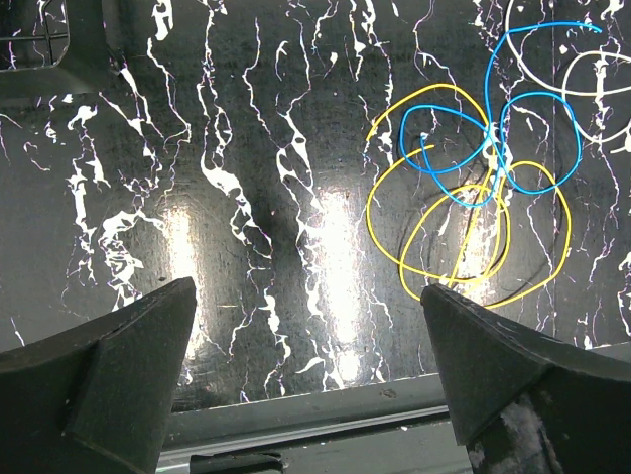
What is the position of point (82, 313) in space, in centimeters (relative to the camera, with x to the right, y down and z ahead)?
(-17.0, 5.5, 28.3)

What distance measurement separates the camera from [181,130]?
0.922ft

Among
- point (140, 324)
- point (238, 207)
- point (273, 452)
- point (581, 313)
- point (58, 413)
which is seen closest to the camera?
point (58, 413)

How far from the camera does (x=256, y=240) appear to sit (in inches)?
11.65

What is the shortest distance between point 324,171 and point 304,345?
0.446 ft

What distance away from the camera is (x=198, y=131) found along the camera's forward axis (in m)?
0.283

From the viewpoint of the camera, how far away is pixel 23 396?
5.8 cm

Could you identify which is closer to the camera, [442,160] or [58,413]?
[58,413]

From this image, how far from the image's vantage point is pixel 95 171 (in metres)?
0.276

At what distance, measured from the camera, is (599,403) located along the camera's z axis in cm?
6.1

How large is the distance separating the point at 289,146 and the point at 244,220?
0.064m

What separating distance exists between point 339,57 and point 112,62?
0.159 meters

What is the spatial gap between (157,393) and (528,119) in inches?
13.02

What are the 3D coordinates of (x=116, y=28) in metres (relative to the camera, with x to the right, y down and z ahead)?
(-0.137, -0.143, 0.269)

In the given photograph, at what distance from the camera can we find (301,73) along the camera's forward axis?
28.9 centimetres

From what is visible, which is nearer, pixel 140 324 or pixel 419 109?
pixel 140 324

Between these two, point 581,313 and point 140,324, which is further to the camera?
point 581,313

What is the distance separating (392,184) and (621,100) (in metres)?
0.211

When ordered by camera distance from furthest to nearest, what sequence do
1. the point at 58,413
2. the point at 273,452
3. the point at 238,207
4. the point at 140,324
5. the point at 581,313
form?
the point at 581,313
the point at 273,452
the point at 238,207
the point at 140,324
the point at 58,413

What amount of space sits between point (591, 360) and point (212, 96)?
0.893 feet

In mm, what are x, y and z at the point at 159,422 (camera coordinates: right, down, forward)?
(-45, 54, 113)

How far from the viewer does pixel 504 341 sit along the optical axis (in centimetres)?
9.1

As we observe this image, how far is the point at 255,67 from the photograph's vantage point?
0.931ft
